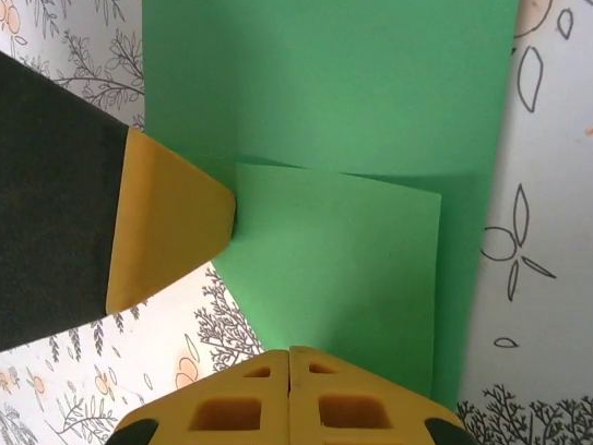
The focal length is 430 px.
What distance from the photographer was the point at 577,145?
0.07 metres

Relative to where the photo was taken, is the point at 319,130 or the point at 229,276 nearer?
the point at 319,130

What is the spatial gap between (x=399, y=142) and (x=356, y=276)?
0.03m

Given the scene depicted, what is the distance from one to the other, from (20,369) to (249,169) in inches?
7.24

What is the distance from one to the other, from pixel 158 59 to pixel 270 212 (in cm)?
5.6

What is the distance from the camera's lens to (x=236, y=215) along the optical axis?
0.11 meters

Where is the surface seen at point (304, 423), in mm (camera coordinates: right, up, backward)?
(1, -29, -63)

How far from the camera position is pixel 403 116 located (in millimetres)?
86

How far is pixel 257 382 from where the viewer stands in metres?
0.08

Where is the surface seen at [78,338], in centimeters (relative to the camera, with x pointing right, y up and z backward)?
(-8.9, -4.7, -17.3)

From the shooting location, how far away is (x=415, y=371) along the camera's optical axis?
0.301ft

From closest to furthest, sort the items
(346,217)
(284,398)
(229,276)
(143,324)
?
1. (284,398)
2. (346,217)
3. (229,276)
4. (143,324)

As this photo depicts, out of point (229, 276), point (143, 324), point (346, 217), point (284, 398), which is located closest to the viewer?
point (284, 398)

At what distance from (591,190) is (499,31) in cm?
3.1

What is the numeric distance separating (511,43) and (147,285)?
0.08 meters

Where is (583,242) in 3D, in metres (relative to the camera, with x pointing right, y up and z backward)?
(0.048, -0.003, -0.073)

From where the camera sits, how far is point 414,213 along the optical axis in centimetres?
8.7

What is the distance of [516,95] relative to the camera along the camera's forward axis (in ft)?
0.24

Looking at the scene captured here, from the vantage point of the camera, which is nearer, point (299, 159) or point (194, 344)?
point (299, 159)

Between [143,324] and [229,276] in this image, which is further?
[143,324]

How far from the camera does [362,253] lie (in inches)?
3.71

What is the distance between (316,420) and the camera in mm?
64

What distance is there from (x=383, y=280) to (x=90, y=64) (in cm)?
11.6
